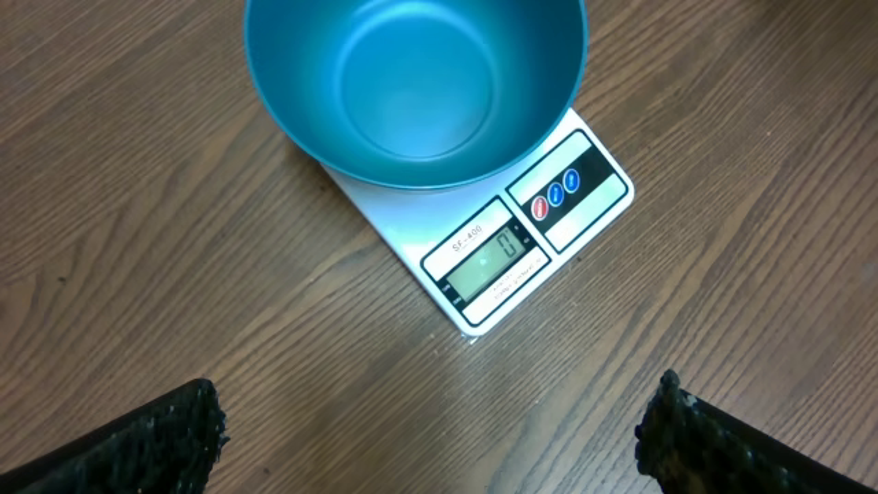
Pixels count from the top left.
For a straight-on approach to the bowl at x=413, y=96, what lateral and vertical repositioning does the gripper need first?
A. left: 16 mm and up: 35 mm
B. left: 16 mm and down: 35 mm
A
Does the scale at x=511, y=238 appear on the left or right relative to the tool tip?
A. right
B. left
A
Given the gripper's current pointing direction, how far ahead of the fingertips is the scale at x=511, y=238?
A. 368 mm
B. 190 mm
B
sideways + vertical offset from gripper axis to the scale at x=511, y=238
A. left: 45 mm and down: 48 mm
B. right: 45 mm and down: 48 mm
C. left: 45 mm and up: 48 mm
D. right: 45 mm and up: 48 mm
B
